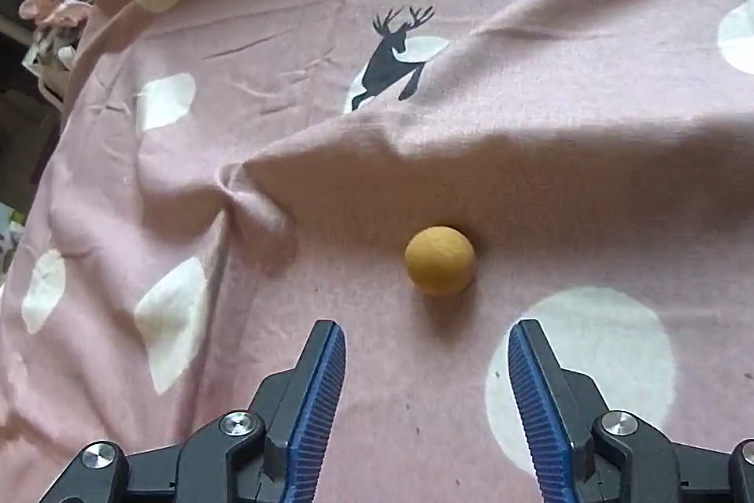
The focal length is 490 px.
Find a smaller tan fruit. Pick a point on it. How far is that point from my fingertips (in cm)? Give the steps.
Where the fingertips would meet: at (430, 342), depth ≈ 12.9 cm
Smaller tan fruit: at (441, 259), depth ≈ 17.5 cm
Forward = object depth - fingertip depth = 17.5 - 12.9 = 4.6 cm
Right of the fingertips ≈ 0.4 cm
Down from the fingertips ≈ -1.8 cm
Straight-line distance = √(forward² + right² + down²) = √(4.6² + 0.4² + (-1.8)²) = 5.0 cm
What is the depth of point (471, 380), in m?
0.170
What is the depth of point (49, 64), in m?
0.480
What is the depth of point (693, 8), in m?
0.199
